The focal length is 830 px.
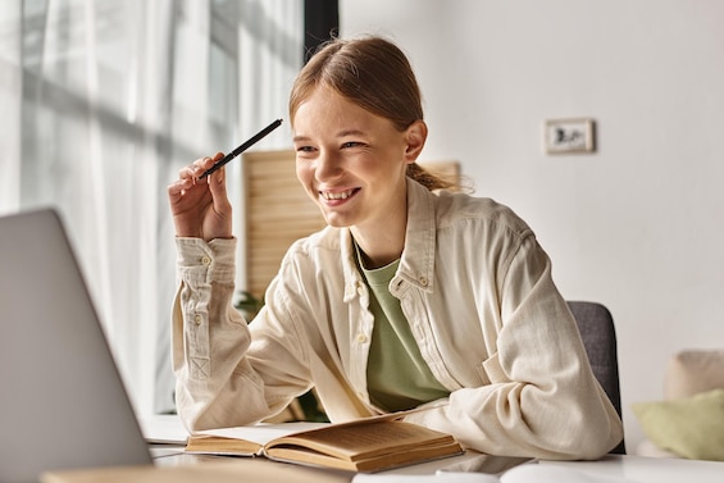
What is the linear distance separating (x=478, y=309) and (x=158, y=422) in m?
0.63

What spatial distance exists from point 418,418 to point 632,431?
2.76m

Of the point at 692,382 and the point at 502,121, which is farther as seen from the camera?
the point at 502,121

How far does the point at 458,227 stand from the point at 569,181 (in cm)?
264

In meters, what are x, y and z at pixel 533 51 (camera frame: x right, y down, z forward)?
(0.81, -0.89, 3.90)

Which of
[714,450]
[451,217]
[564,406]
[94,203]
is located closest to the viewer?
[564,406]

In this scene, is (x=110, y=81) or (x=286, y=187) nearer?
(x=110, y=81)

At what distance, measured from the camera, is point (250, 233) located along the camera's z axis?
3.58 meters

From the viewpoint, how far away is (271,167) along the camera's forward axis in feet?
11.7

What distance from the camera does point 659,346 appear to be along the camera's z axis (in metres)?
3.63

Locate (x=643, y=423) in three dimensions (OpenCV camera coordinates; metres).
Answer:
(1.08, 0.69, 3.17)

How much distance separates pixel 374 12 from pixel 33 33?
2.40 metres

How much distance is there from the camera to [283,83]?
4.02 meters

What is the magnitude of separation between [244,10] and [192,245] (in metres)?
2.45

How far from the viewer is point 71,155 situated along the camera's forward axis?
2202 mm

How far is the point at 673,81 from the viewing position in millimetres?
3709

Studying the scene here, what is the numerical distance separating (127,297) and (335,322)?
126 cm

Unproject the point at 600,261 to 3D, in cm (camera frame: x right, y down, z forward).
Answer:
(107, 9, 372)

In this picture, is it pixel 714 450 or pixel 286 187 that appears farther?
pixel 286 187

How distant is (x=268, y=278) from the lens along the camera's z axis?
11.6 feet

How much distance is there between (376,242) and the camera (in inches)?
54.1

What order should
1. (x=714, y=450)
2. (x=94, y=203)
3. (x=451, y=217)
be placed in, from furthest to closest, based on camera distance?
(x=714, y=450) → (x=94, y=203) → (x=451, y=217)

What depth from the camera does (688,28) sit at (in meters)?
3.73
